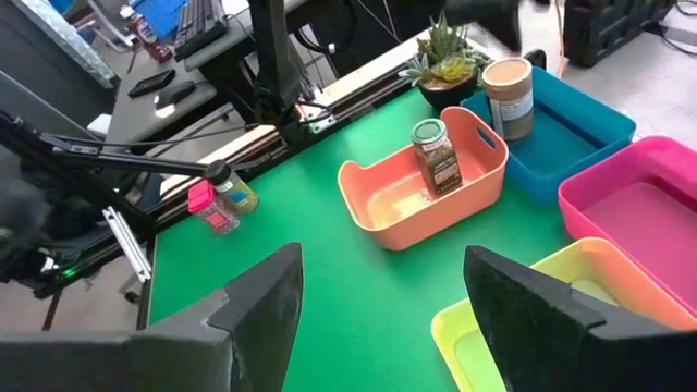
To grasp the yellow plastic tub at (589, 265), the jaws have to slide right.
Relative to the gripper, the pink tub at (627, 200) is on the right.
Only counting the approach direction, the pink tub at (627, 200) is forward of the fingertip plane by 283 millimeters.
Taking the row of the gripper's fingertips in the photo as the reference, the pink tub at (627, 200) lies above it.
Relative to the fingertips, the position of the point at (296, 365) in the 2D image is lower.
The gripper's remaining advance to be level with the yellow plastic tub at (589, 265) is 210 millimeters.
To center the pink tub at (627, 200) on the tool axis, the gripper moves 306 millimeters right and 90 millimeters down.
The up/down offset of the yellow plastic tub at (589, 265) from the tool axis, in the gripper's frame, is 131 millimeters down.
